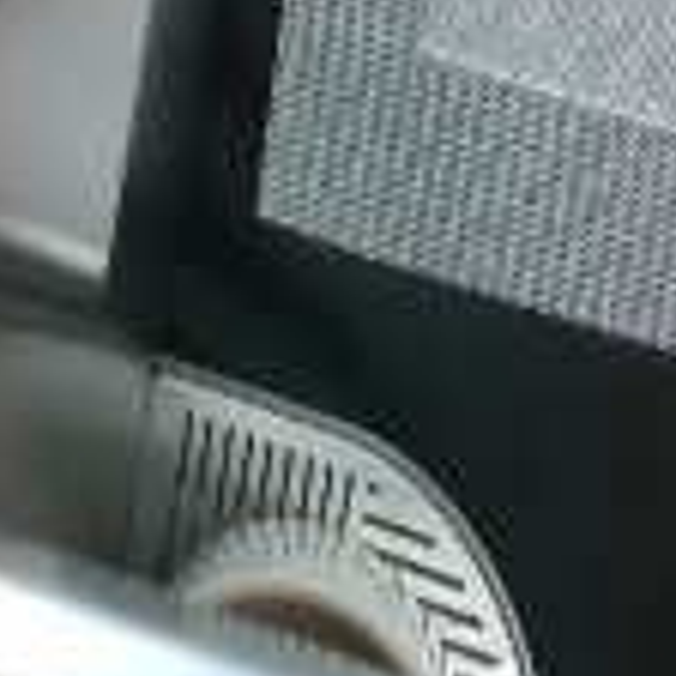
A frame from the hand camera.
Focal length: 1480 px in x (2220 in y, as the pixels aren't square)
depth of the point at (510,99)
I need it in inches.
Approximately 17.0 inches
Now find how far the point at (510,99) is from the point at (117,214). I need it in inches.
Approximately 6.6 inches
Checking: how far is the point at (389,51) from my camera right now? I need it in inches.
Approximately 17.0 inches
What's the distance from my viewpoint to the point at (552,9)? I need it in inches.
Approximately 17.0 inches
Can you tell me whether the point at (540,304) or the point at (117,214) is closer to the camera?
The point at (117,214)
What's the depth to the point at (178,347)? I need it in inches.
Approximately 16.6 inches
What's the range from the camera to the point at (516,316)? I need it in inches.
Approximately 16.9 inches
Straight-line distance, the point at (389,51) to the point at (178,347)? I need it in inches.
Approximately 3.3 inches
